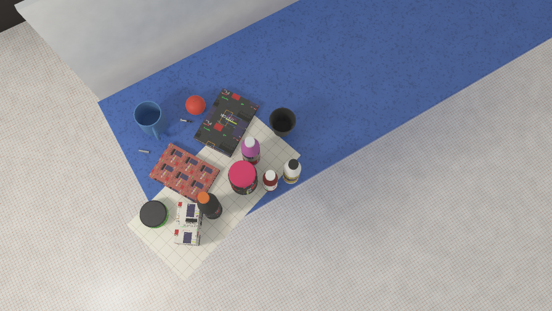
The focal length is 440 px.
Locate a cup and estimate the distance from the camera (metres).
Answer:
(282, 121), 1.484 metres

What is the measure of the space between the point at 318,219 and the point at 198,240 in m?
0.849

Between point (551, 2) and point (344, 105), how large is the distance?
902 millimetres

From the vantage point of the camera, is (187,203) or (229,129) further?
(229,129)

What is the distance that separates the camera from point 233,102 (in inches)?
58.55

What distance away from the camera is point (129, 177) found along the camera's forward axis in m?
2.100

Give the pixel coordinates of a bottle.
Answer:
(251, 150)

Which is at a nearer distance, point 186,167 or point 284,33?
point 186,167

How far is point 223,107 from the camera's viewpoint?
4.859 feet

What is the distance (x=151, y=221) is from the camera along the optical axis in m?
1.354

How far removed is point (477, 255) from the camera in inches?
80.15

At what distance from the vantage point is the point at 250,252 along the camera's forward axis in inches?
79.45

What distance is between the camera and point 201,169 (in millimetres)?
1421

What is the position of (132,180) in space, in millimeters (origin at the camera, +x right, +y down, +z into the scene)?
(-688, 119, 2097)

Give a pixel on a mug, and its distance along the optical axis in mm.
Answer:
(149, 116), 1481 mm

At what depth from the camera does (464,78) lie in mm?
1549

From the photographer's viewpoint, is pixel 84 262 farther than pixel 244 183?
Yes

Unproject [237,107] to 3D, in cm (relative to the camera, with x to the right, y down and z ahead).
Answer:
(-13.0, -16.1, 148.2)

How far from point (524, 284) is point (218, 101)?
1.624 meters

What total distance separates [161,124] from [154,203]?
10.05 inches
